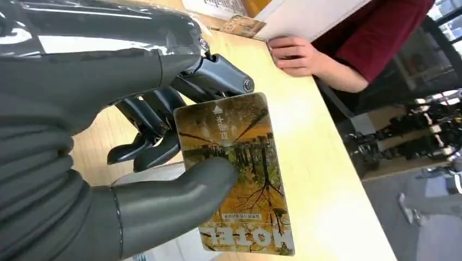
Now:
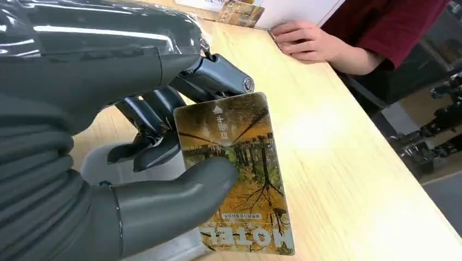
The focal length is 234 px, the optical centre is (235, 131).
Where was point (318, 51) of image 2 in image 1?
[308, 67]
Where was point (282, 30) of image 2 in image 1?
[278, 43]
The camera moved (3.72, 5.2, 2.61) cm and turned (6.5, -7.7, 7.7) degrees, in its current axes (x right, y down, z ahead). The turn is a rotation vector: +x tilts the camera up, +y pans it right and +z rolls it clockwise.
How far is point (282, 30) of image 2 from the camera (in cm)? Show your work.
In image 1: (278, 43)
Lens distortion: small
Without the rotation = (278, 43) rotated by (-6.5, 7.7, -7.7) degrees = (299, 63)
Disparity in y = 63 − 30 = 33 px
Pixels from centre = 63 − 131 = -68 px
Depth = (focal length × move down − pixels from centre × move ahead) ÷ disparity = (234 × 5.2 − (-68) × 2.61) ÷ 33 = (1216.8 − (-177.48)) ÷ 33 = 1394.28 ÷ 33 = 42.3 cm
